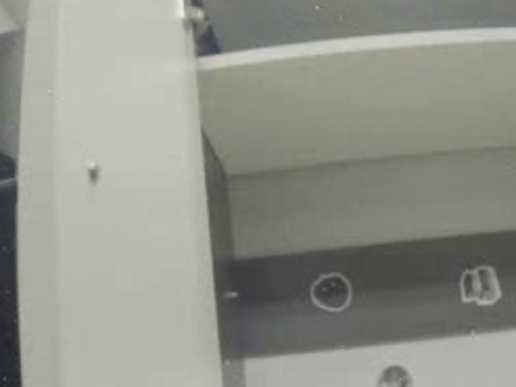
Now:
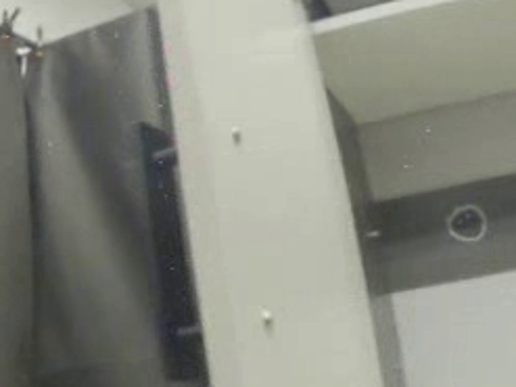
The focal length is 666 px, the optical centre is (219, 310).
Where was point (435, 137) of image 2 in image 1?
[310, 197]
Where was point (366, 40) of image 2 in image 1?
[254, 84]
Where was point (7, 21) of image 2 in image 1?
out of view
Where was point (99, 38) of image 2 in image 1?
out of view
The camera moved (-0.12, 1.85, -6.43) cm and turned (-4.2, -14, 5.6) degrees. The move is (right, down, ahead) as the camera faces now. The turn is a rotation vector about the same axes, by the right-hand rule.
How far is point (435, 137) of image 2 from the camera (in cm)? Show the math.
In image 1: (310, 197)
Lens distortion: too large to triangulate
Estimated depth ≈ 80.1 cm
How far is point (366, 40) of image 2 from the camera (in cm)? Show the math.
In image 1: (254, 84)
Lens distortion: too large to triangulate
Estimated depth ≈ 62.8 cm
